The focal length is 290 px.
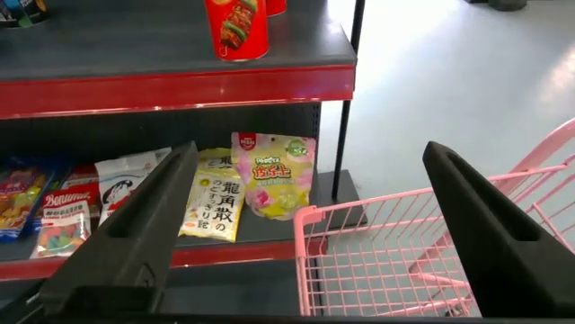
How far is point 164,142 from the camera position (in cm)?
81.4

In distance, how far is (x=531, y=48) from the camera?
7.146 ft

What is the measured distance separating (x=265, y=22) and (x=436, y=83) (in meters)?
1.947

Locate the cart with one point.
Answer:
(404, 244)

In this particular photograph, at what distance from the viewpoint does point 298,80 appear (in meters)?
0.347

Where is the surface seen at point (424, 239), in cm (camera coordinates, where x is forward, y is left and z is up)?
(115.5, -54.4, -31.1)

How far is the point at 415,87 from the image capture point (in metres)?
1.921

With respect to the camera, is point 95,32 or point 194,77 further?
point 95,32

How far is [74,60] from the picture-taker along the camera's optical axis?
36.5 centimetres

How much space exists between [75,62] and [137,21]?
0.142 metres

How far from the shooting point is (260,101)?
35.5 centimetres

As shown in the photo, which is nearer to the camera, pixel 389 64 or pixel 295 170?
pixel 295 170

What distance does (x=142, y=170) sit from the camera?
0.728 m

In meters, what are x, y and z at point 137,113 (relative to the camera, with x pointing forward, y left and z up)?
(0.761, 0.384, 0.120)

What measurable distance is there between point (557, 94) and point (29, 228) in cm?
263.9

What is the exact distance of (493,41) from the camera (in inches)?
88.30

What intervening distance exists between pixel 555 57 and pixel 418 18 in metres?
1.001

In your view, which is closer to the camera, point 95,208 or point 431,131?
point 95,208
